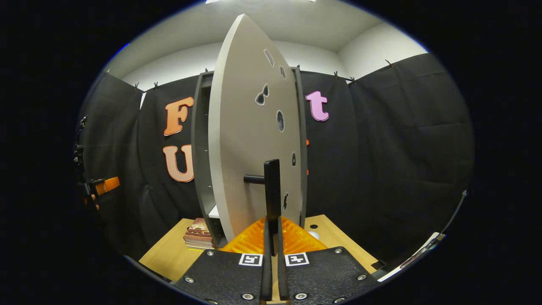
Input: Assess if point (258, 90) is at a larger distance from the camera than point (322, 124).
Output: nope
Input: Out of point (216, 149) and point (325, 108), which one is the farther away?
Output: point (325, 108)
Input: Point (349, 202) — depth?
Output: 101.4 centimeters
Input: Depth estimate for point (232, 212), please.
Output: 12.2 centimeters
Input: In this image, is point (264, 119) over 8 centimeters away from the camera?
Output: yep
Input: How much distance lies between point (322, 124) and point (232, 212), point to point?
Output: 103.7 centimeters
